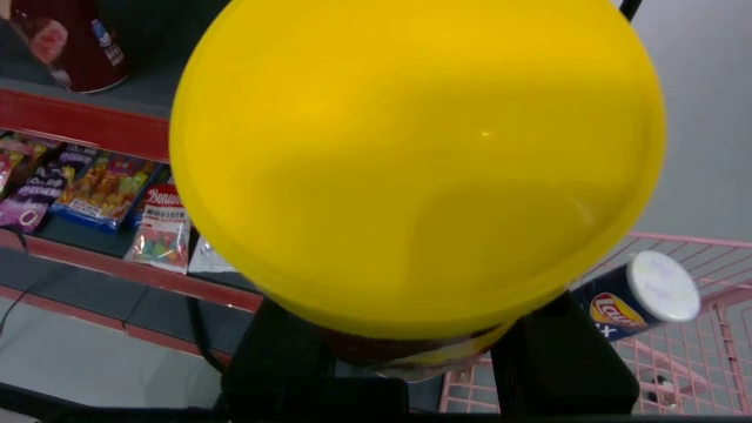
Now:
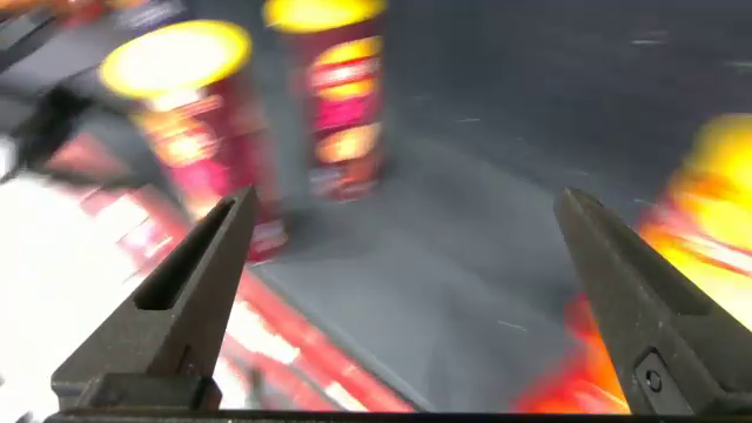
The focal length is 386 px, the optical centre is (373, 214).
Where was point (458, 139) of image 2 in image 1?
out of view
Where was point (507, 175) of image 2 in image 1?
out of view
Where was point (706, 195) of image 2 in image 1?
out of view
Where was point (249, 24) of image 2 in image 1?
out of view
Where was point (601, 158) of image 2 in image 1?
out of view
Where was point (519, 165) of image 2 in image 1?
out of view
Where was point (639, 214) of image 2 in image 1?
out of view
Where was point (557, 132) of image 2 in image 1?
out of view
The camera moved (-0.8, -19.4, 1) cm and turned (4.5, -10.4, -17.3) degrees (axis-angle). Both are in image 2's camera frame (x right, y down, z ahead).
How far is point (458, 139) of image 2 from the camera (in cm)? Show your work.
Same point in image 1: out of view, so can't triangulate
Estimated depth ≈ 47.8 cm
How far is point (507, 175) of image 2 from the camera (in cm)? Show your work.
Same point in image 1: out of view, so can't triangulate
Estimated depth ≈ 46.8 cm
